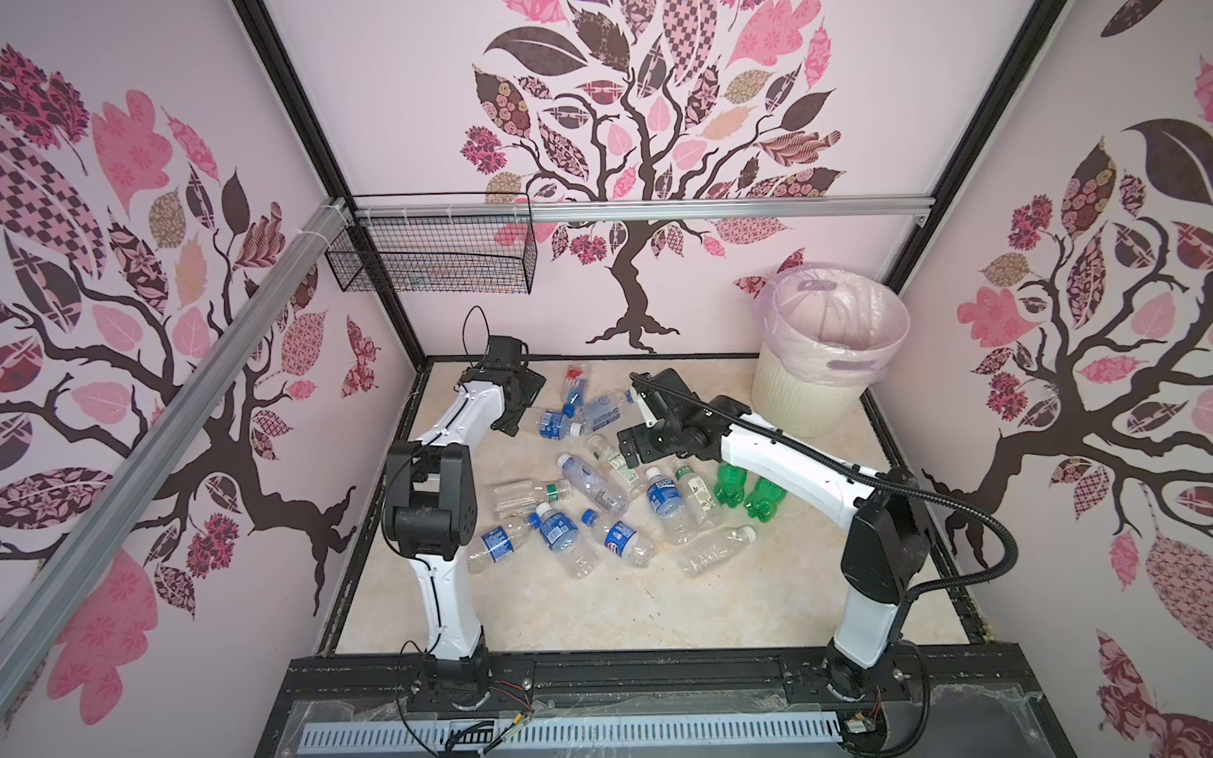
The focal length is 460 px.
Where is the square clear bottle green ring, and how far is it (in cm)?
(515, 498), 95.1 cm
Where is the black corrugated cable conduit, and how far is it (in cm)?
(740, 426), 58.7 cm
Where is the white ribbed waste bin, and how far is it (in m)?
(792, 402), 0.993 m
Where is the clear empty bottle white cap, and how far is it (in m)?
(694, 558), 0.881 m
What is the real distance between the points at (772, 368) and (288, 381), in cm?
91.5
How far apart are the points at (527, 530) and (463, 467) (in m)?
0.397
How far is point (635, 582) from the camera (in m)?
0.862
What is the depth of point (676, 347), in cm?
127.0
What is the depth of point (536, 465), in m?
1.020
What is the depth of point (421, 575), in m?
0.570
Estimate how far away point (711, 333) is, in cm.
123.3
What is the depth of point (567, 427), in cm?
103.0
